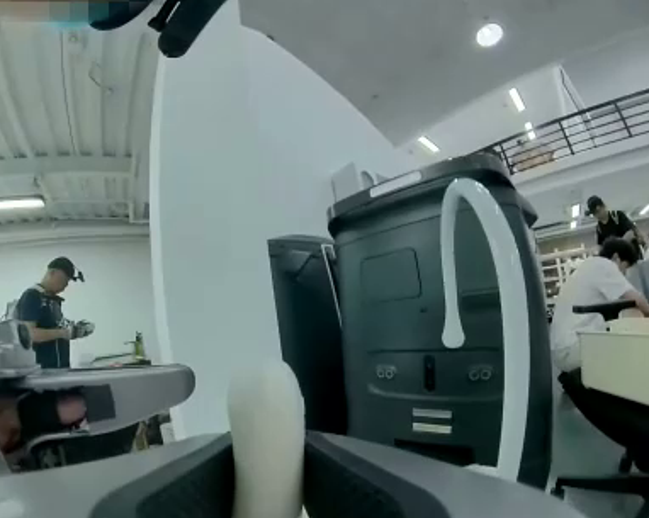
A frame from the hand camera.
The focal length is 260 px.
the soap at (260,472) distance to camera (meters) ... 0.07
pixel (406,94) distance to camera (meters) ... 5.13
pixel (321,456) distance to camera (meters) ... 0.08
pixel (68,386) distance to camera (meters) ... 0.08
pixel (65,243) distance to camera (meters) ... 2.57
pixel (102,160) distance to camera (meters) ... 2.04
